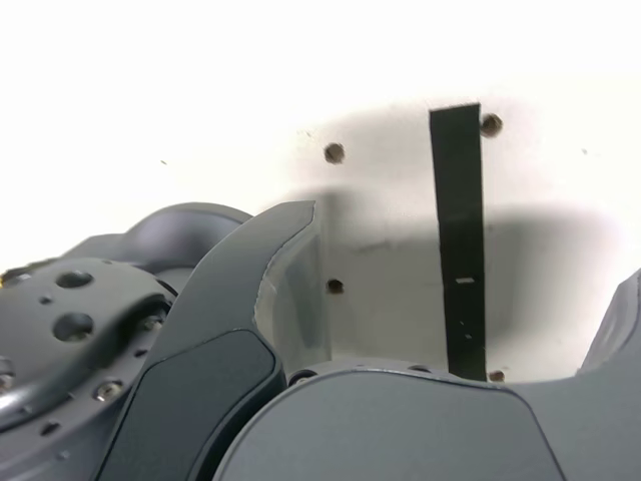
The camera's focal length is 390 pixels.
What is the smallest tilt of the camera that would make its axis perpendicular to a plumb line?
64°
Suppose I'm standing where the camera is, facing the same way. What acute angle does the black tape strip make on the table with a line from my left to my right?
79°
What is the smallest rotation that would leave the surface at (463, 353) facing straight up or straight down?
1°
